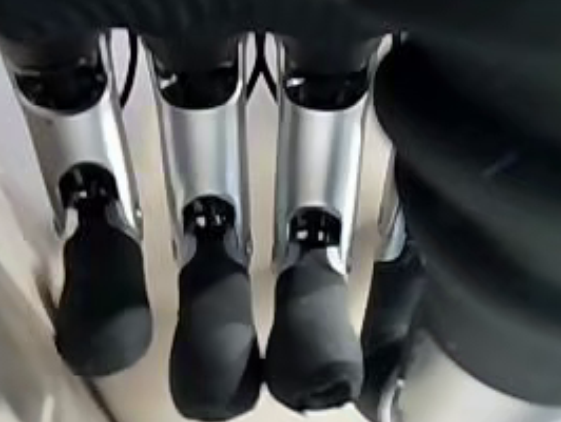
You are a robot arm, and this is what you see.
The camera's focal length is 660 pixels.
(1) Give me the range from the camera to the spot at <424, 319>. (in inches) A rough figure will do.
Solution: around 4 inches
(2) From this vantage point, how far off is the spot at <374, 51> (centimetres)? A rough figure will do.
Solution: around 12 centimetres
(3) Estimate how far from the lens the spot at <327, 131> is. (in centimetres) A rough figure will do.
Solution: around 13 centimetres
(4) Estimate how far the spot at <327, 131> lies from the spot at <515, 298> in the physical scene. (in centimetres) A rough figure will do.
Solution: around 6 centimetres
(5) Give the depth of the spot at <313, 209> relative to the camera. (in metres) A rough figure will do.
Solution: around 0.14 metres
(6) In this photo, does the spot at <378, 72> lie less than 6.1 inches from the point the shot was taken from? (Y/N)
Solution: Y
